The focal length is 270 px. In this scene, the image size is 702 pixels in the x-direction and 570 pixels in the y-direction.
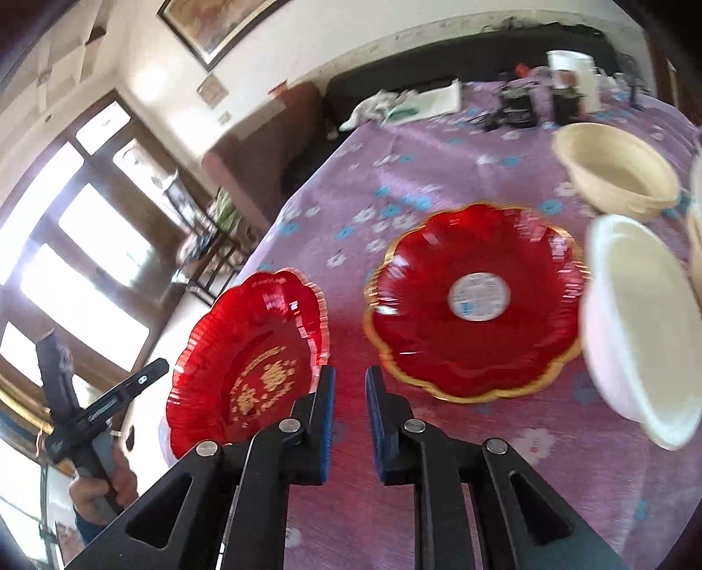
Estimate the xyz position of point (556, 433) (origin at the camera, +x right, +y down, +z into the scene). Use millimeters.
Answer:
(127, 79, 112)

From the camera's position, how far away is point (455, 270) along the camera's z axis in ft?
0.687

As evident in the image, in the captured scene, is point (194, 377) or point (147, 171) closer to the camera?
point (194, 377)

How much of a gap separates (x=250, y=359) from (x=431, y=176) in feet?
1.005

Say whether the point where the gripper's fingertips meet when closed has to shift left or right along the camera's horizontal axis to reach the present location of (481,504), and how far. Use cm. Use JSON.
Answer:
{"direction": "right", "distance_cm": 3.4}

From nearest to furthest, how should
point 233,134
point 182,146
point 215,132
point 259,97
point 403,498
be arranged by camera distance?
point 403,498
point 233,134
point 259,97
point 215,132
point 182,146

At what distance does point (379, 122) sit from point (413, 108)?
0.089 m

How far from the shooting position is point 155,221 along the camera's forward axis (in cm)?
243.0

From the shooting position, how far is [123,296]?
215.5 cm

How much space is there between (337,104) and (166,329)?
8.769ft

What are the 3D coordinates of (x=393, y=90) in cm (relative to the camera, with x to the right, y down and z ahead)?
(26.1, -119.2, 114.7)

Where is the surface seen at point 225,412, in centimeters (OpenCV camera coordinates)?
(-12.3, 11.1, 23.8)

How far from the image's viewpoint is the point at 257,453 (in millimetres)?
62

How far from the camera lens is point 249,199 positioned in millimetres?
1258

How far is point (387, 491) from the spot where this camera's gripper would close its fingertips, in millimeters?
89

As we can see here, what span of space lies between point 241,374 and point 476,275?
242 mm

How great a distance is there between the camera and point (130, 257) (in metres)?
2.254

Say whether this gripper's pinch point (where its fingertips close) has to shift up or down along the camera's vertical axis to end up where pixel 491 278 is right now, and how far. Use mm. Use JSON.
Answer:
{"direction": "up", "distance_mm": 56}

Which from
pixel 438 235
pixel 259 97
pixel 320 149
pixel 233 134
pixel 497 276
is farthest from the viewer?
pixel 259 97

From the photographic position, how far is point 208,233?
161.5cm

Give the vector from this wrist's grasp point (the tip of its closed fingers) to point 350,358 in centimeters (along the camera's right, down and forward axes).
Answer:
(0.2, 0.9, 9.2)

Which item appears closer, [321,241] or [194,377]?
[194,377]

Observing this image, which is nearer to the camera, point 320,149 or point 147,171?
point 320,149

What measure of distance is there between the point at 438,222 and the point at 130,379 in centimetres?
31.3

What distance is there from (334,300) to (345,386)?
9.5 centimetres

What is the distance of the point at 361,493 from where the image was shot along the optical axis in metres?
0.147

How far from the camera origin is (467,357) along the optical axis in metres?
0.166
